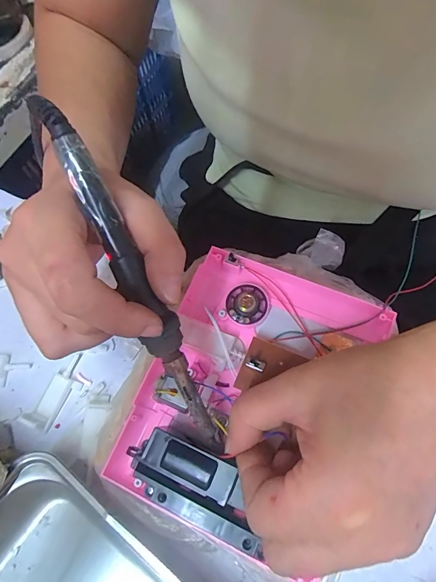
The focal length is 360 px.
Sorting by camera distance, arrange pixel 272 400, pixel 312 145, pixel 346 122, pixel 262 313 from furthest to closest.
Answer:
pixel 262 313 → pixel 312 145 → pixel 346 122 → pixel 272 400

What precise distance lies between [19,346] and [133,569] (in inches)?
7.16

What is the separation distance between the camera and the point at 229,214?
0.385 m

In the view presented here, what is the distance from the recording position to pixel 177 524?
0.208 meters

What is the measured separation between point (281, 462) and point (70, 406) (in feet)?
0.547

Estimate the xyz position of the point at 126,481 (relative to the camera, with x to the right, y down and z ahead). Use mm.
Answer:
(-54, 113, 212)

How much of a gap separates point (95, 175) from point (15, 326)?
0.191m

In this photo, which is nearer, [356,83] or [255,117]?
[356,83]

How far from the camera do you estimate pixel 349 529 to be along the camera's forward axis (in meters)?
0.129

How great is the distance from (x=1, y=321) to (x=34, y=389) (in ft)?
0.234

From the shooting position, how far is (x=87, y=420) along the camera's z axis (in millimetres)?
246

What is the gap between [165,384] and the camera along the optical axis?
0.221 meters

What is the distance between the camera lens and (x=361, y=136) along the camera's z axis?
0.201 m

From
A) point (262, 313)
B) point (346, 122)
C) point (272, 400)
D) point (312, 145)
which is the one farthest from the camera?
point (262, 313)

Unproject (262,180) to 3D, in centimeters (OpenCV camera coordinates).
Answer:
(4.5, -11.1, 35.9)

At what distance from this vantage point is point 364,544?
0.424 feet

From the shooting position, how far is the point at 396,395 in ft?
0.484

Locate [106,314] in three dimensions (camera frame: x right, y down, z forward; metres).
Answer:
(-0.048, 0.010, 0.153)

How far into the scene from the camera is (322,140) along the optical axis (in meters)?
0.215

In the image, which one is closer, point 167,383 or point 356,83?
point 356,83

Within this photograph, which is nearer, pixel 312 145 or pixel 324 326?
pixel 312 145

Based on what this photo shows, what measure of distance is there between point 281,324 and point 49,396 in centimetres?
18.1

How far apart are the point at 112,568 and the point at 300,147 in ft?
0.977
